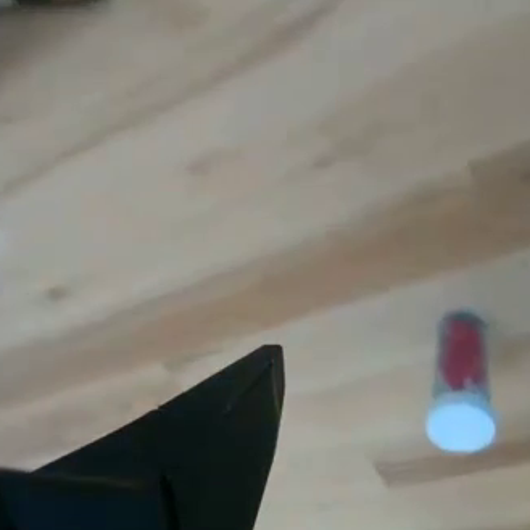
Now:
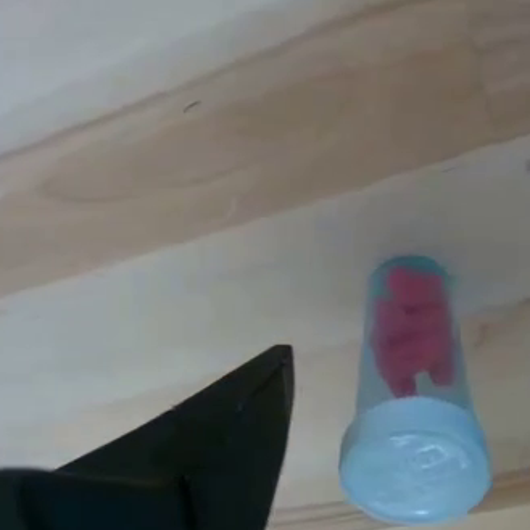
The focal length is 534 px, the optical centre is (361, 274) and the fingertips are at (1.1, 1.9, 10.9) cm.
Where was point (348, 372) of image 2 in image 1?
[429, 379]
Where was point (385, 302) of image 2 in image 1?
[447, 342]
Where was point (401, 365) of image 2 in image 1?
[455, 373]
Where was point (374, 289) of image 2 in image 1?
[440, 330]
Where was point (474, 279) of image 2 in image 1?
[501, 321]
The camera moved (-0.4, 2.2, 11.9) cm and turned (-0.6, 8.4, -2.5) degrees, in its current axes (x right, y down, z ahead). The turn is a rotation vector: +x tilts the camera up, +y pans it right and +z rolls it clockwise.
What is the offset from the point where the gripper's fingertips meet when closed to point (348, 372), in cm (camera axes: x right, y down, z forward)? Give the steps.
Same point in image 1: (429, 379)
Lens distortion: small
With the camera's turn undone = (429, 379) rotated by (0.6, -8.4, 2.5) degrees = (346, 374)
Shift in x = 346 - 348 = -2 px, too small to triangulate
Depth by eye ~ 17.3 cm
Right of the camera = (x - centre x) * depth / focal length = (348 - 361) * 17.3 / 534 = -0.4 cm
Down from the camera = (y - centre y) * depth / focal length = (372 - 274) * 17.3 / 534 = 3.2 cm
From the fingertips = (right, down, depth) - fingertips = (-0.4, 3.2, 17.3) - (1.1, 1.9, 10.9) = (-1.5, 1.3, 6.4) cm
Between the fingers? no
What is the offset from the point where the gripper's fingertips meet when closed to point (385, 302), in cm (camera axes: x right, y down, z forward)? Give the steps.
Same point in image 1: (447, 342)
Lens distortion: small
With the camera's turn undone = (447, 342) rotated by (0.6, -8.4, 2.5) degrees = (365, 337)
Shift in y = 337 - 302 = 35 px
Pixels from centre = 337 - 274 = 63 px
Depth = (focal length * move down - pixels from centre * move ahead) / shift = (534 * 2.2 - 63 * 11.9) / 35 = (1174.8 - 749.7) / 35 = 425.1 / 35 = 12.1 cm
Right of the camera = (x - centre x) * depth / focal length = (385 - 361) * 12.1 / 534 = 0.5 cm
Down from the camera = (y - centre y) * depth / focal length = (302 - 274) * 12.1 / 534 = 0.6 cm
From the fingertips = (right, down, depth) - fingertips = (0.5, 0.6, 12.1) - (1.1, 1.9, 10.9) = (-0.6, -1.3, 1.2) cm
Between the fingers? maybe
